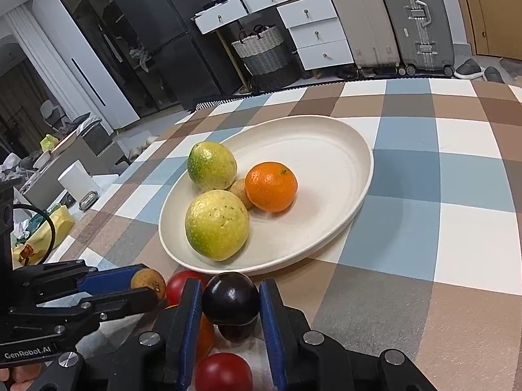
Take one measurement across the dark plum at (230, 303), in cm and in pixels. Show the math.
True span ≈ 2.5 cm
Opposite edges: (230, 272), (230, 325)
Apparent span = 325 - 272 = 53 px
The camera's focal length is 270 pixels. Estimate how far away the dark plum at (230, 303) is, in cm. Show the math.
Depth = focal length * true span / apparent span = 270 * 2.5 / 53 = 12.7 cm
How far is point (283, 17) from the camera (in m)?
1.391
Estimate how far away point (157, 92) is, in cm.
278.4
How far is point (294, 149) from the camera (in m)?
0.271
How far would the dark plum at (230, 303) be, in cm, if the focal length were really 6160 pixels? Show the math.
Depth = focal length * true span / apparent span = 6160 * 2.5 / 53 = 290.6 cm
